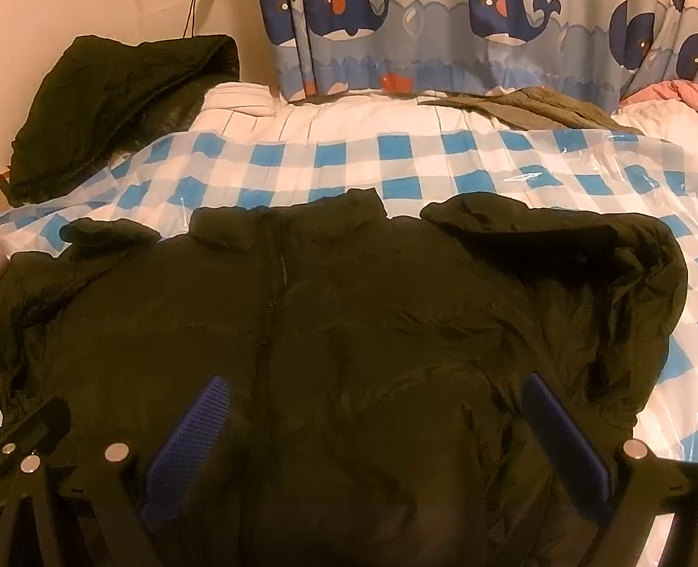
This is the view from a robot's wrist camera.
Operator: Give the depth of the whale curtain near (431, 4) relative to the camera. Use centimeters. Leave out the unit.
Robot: 66.4
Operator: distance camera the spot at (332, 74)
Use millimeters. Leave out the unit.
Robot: 786
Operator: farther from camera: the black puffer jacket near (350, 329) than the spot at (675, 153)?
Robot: no
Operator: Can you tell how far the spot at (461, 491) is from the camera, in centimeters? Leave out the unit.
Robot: 15.7
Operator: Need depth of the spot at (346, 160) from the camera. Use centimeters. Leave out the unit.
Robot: 56.1
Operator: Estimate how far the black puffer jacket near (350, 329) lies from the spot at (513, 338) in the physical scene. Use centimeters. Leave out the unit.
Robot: 12.0
